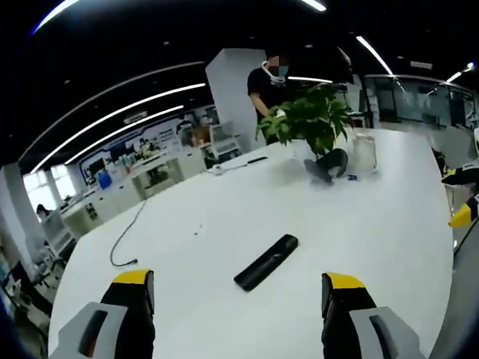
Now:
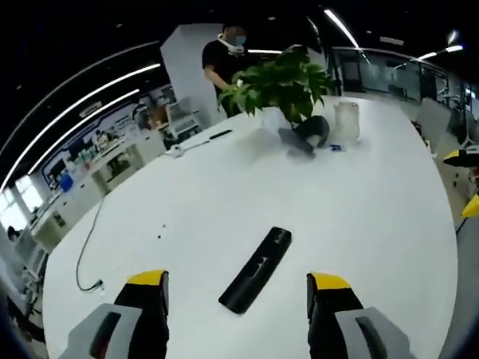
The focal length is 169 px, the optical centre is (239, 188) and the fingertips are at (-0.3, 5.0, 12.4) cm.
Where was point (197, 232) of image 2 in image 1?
[227, 234]
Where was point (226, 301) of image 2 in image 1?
[240, 280]
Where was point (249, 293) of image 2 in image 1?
[259, 276]
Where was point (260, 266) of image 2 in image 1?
[271, 259]
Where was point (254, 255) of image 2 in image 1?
[267, 251]
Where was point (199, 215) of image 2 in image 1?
[230, 222]
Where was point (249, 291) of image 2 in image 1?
[259, 275]
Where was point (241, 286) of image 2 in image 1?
[254, 270]
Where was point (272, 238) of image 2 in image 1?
[283, 241]
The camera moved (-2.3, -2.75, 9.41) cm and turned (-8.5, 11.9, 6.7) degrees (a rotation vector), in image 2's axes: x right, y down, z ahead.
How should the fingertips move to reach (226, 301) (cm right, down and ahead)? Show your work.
In image 1: (240, 280)
Lens distortion: too large to triangulate
Estimated depth ≈ 19.0 cm
Right of the camera ≈ -1.7 cm
Down from the camera ≈ 15.0 cm
Offset = (right, down, depth) - fingertips = (-1.7, 15.0, 19.0) - (-0.3, 5.0, 12.4) = (-1.4, 10.0, 6.6) cm
Between the fingers? no
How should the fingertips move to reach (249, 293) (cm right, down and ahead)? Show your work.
In image 1: (259, 276)
Lens distortion: too large to triangulate
Estimated depth ≈ 19.6 cm
Right of the camera ≈ 1.4 cm
Down from the camera ≈ 14.0 cm
Offset = (right, down, depth) - fingertips = (1.4, 14.0, 19.6) - (-0.3, 5.0, 12.4) = (1.7, 9.0, 7.2) cm
Between the fingers? no
